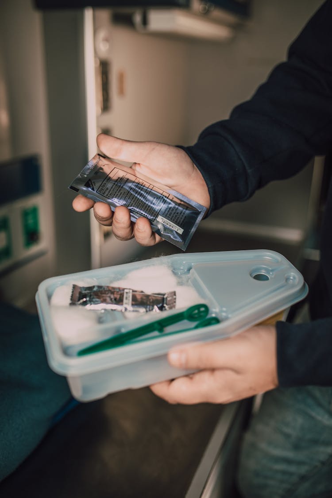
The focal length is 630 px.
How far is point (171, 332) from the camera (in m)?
0.544
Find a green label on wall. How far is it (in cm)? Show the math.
Position in the image: (30, 226)
Edges: (30, 246), (31, 206)
Size in pixels = √((31 - 30)² + (246 - 206)²) = 40 px
Actual size ≈ 7.9 cm
Distance from the camera = focal length · actual size / size in pixels = 630 · 7.9 / 40 = 124.4 cm
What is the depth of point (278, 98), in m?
0.799
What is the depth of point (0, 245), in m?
1.126
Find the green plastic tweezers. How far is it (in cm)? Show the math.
Position in the image: (154, 327)
Edges: (77, 353), (215, 316)
Size in pixels = √((215 - 77)² + (353 - 316)²) = 143 px
Actual size ≈ 12.3 cm
Distance from the camera = focal length · actual size / size in pixels = 630 · 12.3 / 143 = 54.2 cm
